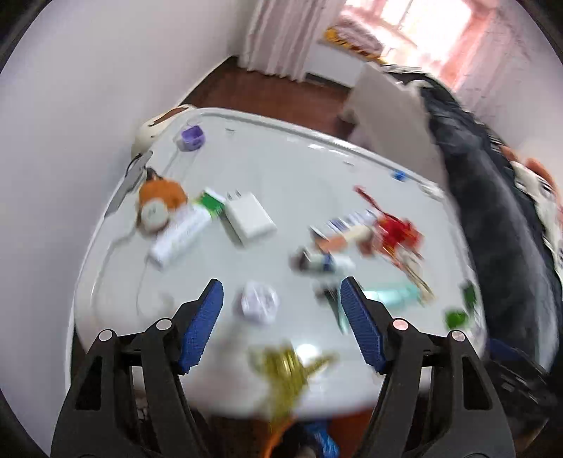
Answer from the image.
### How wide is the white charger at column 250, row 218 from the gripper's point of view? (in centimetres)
4.1 centimetres

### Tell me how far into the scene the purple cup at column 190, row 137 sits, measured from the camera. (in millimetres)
276 millimetres

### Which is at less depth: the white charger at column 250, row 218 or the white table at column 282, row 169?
The white charger

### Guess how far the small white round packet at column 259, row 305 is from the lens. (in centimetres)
18.6 centimetres

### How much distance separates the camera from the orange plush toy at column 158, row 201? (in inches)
7.4 inches

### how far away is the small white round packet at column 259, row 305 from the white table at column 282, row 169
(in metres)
0.205 metres

